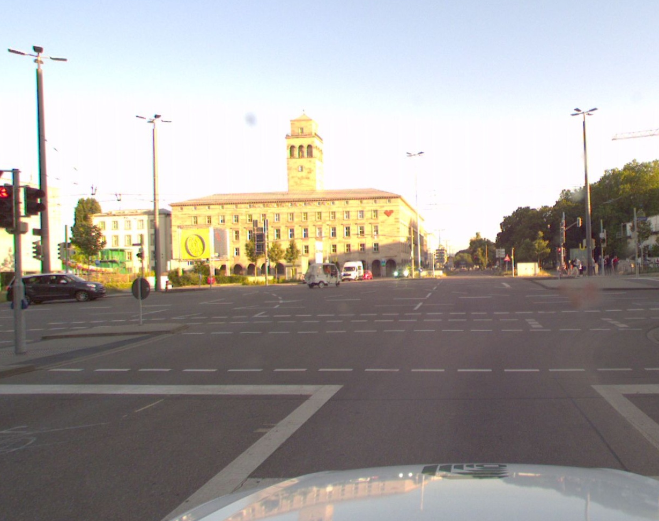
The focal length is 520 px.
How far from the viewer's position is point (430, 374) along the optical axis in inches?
288

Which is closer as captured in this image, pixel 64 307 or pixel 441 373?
pixel 441 373

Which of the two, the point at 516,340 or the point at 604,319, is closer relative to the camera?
the point at 516,340

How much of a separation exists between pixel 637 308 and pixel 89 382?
14.1 metres

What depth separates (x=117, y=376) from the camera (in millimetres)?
8447

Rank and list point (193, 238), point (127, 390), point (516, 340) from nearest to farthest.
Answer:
1. point (127, 390)
2. point (516, 340)
3. point (193, 238)

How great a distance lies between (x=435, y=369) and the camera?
299 inches

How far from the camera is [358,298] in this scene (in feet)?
80.9

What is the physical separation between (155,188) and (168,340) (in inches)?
1500

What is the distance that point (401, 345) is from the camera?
999 cm

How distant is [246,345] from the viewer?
1116 cm

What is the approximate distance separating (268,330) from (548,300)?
11173mm

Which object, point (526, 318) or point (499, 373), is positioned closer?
point (499, 373)

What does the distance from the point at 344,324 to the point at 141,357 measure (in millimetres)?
5381

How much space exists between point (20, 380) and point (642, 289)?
21944mm

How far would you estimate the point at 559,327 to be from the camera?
11.5m

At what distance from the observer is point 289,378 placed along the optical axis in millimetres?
7544

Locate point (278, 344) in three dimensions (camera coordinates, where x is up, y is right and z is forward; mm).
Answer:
(-1693, -903, 11191)

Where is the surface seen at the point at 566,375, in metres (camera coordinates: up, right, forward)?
(-1.59, 3.32, 6.71)

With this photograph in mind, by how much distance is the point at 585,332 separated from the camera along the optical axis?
10527 millimetres

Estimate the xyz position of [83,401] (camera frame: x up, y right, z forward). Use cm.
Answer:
(-164, -274, 701)

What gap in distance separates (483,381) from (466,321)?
7087 mm

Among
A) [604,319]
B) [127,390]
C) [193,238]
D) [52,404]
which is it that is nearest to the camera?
[52,404]
